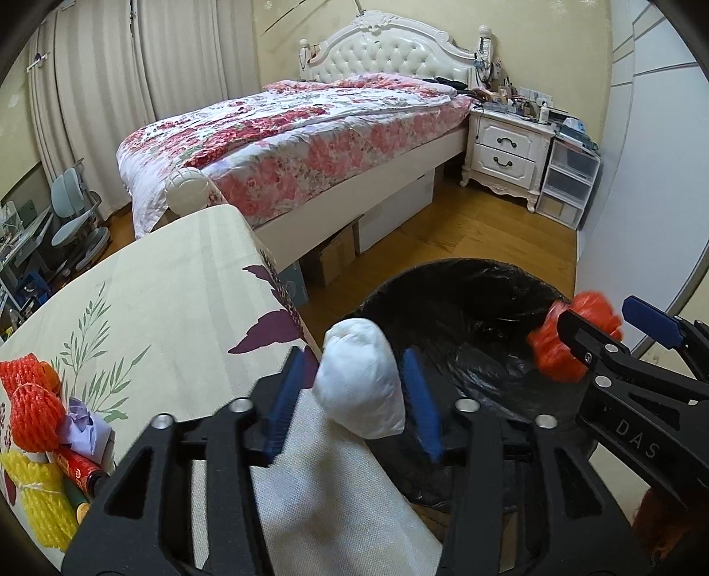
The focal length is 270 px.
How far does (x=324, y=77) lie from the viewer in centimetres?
207.0

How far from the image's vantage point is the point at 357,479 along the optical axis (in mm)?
107

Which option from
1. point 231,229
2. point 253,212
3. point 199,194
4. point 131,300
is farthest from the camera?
point 253,212

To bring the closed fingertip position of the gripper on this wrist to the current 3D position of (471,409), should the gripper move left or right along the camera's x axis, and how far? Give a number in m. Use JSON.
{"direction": "right", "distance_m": 0.035}

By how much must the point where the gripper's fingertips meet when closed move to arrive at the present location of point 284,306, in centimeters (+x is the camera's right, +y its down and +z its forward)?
(-5.0, -2.0, 5.8)

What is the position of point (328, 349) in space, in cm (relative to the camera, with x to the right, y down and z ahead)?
(-1.1, 2.7, 11.4)

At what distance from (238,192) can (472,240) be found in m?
1.089

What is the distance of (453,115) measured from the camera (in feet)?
3.850

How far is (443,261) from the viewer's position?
30.3cm

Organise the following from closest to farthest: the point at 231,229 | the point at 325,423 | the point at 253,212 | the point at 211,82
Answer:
the point at 325,423, the point at 231,229, the point at 253,212, the point at 211,82

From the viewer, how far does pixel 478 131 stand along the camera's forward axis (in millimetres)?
1341

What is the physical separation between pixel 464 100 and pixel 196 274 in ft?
5.604

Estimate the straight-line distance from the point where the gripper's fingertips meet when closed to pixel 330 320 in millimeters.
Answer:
831

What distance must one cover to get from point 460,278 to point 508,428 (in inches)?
10.32

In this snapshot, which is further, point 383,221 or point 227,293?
point 383,221

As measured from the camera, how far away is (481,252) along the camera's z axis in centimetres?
118.0

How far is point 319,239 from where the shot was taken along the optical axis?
863 mm

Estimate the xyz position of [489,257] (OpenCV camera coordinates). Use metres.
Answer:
(0.621, -0.135, 1.154)

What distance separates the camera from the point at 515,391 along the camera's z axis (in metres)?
0.267

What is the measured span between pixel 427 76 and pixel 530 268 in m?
1.585

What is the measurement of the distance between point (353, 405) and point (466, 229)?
1.380m

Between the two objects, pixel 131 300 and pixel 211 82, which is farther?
pixel 211 82

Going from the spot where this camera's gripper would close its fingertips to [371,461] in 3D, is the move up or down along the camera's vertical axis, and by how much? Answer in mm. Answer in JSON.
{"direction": "down", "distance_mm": 52}

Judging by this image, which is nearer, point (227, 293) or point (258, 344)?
point (258, 344)

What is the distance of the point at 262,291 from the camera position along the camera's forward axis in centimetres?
19.3

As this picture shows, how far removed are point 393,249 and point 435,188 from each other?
0.683m

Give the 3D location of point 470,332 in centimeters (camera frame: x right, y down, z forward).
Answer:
(15.1, 6.0, 33.3)
